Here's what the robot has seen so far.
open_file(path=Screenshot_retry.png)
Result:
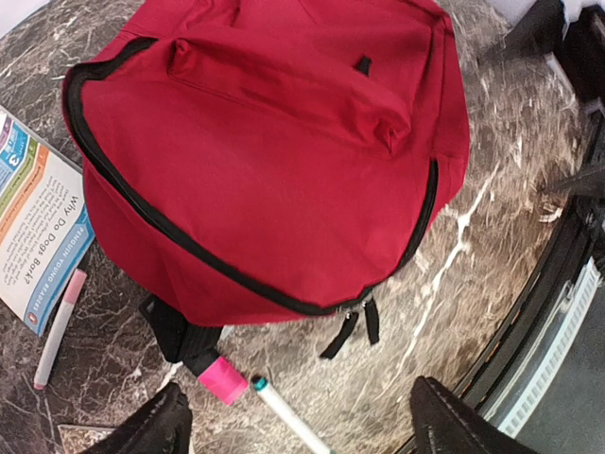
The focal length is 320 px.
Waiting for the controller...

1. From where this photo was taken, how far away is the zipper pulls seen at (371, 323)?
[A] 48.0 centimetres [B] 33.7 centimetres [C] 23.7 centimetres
[C]
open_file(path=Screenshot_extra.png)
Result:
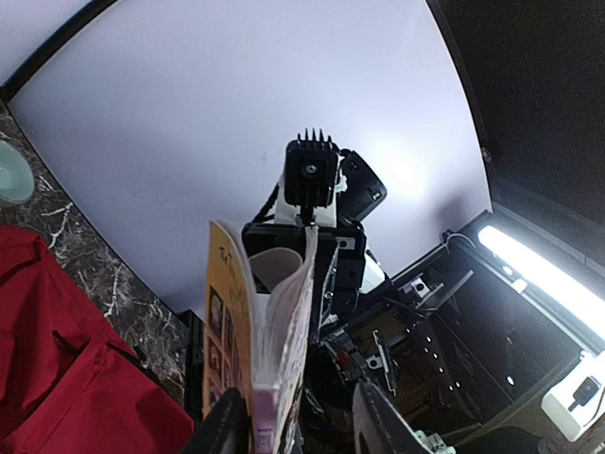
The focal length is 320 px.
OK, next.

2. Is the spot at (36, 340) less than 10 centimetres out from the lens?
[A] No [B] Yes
[A]
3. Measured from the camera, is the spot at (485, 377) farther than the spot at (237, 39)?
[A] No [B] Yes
[B]
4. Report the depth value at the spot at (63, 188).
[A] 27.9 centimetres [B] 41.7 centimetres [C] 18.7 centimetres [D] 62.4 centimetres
[D]
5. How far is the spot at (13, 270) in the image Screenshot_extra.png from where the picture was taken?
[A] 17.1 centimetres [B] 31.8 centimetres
[B]
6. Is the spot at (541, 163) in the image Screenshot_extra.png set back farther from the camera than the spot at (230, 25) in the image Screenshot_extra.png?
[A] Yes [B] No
[A]
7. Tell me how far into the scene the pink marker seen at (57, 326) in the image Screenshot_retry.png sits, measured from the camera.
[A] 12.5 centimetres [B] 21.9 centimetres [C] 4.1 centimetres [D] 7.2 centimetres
[B]
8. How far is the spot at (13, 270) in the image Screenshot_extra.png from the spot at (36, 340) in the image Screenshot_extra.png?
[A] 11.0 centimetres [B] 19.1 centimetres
[A]
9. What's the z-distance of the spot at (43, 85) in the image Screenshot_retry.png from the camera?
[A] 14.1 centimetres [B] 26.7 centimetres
[B]
